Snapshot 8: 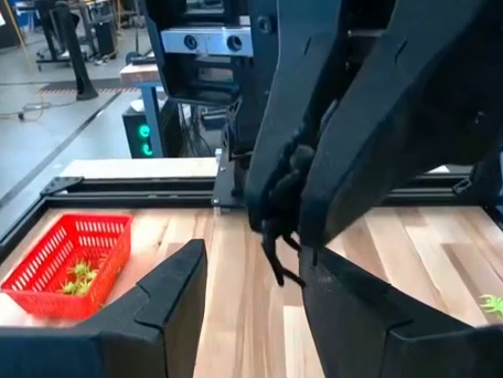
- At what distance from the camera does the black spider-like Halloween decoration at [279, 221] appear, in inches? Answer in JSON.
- {"value_in": 2.5}
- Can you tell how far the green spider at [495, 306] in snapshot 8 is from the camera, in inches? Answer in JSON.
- {"value_in": 16.6}
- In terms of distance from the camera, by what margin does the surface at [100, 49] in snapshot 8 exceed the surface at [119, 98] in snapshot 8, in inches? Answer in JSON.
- {"value_in": 47.8}
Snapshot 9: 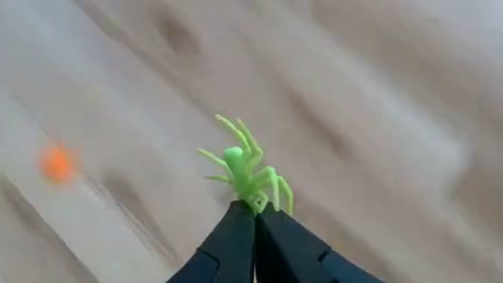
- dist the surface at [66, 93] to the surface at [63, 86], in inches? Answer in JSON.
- {"value_in": 0.2}
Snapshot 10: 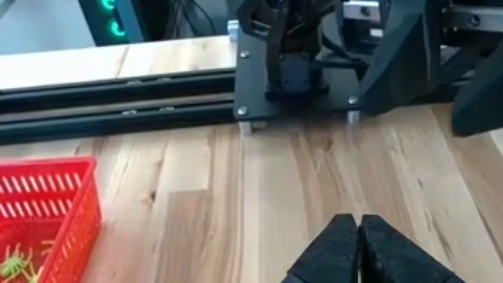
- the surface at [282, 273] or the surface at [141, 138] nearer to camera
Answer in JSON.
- {"value": "surface at [282, 273]"}
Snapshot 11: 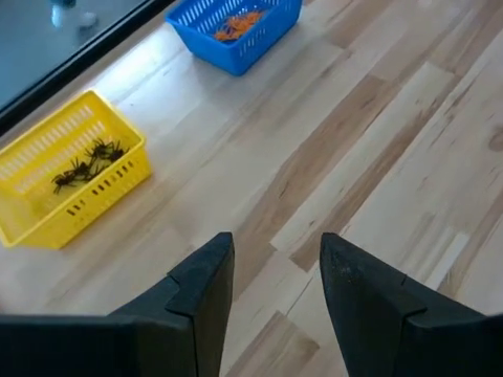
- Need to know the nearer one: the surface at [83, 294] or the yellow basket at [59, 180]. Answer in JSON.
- {"value": "surface at [83, 294]"}
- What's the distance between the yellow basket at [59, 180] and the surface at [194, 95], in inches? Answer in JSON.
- {"value_in": 7.3}
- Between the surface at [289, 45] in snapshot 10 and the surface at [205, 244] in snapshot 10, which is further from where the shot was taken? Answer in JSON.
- {"value": "surface at [289, 45] in snapshot 10"}
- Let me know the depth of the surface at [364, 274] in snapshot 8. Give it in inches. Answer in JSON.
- {"value_in": 3.3}
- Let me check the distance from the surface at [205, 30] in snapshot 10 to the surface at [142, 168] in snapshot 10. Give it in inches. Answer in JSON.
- {"value_in": 69.6}
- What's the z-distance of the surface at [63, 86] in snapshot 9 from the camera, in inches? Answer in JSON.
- {"value_in": 10.3}
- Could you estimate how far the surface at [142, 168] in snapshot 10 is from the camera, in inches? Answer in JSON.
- {"value_in": 17.5}
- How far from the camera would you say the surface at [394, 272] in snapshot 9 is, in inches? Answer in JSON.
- {"value_in": 9.1}
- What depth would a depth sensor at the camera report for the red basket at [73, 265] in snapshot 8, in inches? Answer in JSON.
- {"value_in": 19.2}
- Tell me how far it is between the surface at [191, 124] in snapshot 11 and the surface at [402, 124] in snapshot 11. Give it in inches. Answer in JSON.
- {"value_in": 9.1}
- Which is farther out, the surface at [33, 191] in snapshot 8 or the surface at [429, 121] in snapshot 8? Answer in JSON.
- {"value": "surface at [33, 191] in snapshot 8"}
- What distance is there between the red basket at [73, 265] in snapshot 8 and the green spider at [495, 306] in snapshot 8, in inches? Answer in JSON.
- {"value_in": 21.0}
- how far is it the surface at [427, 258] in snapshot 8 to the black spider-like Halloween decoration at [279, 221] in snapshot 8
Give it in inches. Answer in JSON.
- {"value_in": 19.3}
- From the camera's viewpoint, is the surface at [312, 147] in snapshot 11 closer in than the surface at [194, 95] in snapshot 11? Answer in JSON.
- {"value": true}
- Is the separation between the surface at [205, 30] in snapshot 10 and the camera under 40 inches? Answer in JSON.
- {"value": false}
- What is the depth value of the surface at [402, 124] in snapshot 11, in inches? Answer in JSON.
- {"value_in": 13.9}
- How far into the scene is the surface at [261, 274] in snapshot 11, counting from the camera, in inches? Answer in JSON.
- {"value_in": 11.9}
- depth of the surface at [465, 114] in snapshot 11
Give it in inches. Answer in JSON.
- {"value_in": 13.7}
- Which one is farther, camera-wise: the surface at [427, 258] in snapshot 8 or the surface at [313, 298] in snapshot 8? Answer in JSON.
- {"value": "surface at [427, 258] in snapshot 8"}
